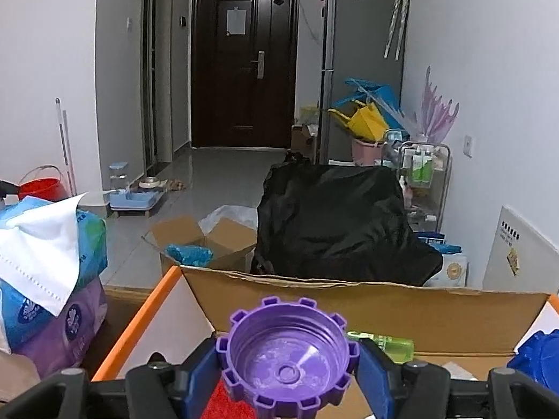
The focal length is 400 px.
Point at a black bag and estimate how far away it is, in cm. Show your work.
Pixel: (340, 224)
Edges: (257, 212), (412, 230)
Span in the image = √((412 - 257)² + (230 - 212)²) = 156 px
Actual span ≈ 51.0 cm
Distance = focal length · actual span / span in the image = 400 · 51.0 / 156 = 130.8 cm
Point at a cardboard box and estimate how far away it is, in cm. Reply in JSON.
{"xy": [399, 315], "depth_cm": 31.9}
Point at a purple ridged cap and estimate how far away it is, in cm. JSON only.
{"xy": [289, 363], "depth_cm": 15.1}
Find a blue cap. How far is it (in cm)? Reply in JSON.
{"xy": [552, 371], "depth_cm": 14.0}
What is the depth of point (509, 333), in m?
0.318
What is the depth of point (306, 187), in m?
1.357
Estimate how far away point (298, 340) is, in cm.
15.9
